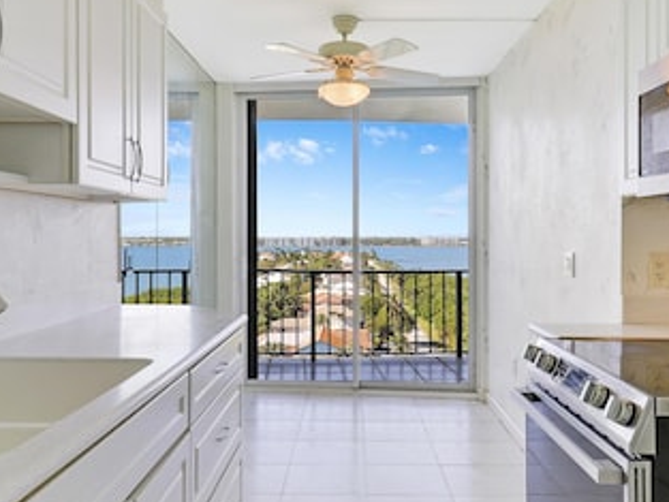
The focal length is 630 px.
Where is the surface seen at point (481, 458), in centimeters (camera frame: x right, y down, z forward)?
(83, 116, 351)

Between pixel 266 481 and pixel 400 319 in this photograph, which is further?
pixel 400 319

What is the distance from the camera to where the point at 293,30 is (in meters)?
3.74

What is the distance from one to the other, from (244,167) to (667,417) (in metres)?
4.16

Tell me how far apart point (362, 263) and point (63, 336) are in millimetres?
3262

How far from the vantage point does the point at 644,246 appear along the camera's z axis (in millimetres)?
2379

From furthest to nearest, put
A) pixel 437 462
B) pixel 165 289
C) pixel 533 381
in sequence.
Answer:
pixel 165 289 → pixel 437 462 → pixel 533 381

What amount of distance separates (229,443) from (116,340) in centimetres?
62

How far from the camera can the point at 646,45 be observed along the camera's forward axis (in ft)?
6.99

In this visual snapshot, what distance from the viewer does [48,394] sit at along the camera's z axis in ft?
5.33

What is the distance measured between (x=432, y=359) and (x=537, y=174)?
236cm

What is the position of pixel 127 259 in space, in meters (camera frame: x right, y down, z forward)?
(-1.08, 0.05, 3.28)

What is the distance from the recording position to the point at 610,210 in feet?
8.23

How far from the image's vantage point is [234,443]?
2.40m

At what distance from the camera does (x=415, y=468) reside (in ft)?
11.0

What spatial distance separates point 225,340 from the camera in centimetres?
223

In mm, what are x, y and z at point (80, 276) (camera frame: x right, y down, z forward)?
(-1057, 108, 2611)

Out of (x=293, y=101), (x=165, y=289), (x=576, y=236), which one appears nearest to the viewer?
(x=576, y=236)

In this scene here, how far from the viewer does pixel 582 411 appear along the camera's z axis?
1.57m

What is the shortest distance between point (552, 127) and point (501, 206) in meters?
1.19

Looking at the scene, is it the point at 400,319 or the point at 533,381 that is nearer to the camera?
the point at 533,381

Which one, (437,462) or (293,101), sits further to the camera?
(293,101)

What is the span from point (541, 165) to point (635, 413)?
237cm
